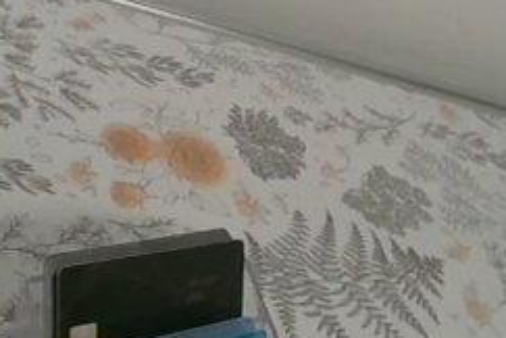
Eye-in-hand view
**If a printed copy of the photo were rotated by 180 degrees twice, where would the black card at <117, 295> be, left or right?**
Left.

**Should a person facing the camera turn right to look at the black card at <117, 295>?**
Yes.

